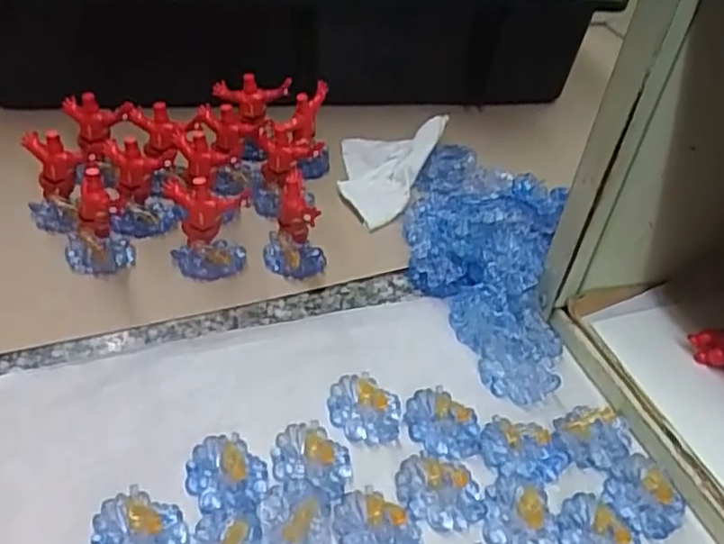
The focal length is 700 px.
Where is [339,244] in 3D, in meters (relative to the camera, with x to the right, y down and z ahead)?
(-0.013, -0.015, 0.396)

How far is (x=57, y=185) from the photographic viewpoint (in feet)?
1.24

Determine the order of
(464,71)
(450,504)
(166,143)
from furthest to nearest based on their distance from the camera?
(464,71), (166,143), (450,504)

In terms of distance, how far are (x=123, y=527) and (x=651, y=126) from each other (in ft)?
0.87

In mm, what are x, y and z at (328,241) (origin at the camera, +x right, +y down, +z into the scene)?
(-19, -17, 394)

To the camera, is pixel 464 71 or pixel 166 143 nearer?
pixel 166 143

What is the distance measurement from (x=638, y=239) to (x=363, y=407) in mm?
155

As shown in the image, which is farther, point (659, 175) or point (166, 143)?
point (166, 143)

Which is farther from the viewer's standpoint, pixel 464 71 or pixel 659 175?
pixel 464 71

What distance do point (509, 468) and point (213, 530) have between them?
0.13 m

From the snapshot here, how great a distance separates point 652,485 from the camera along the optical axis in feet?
0.97

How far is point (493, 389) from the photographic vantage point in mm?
338

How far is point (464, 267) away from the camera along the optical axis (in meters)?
0.37

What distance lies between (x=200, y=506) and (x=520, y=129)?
34.9 centimetres

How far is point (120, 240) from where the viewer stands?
0.38 metres

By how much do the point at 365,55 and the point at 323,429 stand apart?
10.03 inches

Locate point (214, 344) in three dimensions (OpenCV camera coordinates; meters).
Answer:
(-0.071, 0.035, 0.338)

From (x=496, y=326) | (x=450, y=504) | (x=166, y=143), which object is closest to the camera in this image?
(x=450, y=504)

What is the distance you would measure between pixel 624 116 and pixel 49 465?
27.8cm

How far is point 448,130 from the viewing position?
476mm

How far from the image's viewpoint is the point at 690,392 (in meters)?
0.33

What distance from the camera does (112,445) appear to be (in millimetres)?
299

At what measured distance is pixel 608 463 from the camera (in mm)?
311
